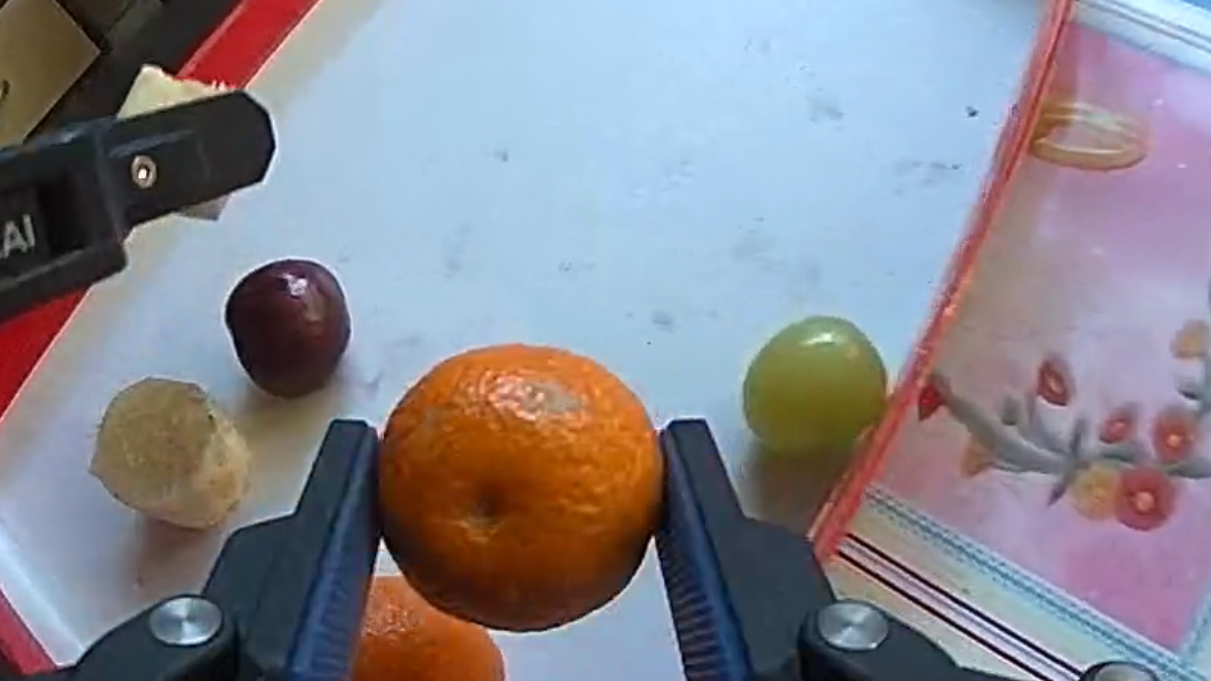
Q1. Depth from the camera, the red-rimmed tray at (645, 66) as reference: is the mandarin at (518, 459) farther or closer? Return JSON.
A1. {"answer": "closer"}

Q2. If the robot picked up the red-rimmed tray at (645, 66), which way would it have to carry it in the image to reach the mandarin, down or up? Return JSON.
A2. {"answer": "down"}

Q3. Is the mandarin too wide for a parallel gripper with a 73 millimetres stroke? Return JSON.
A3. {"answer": false}

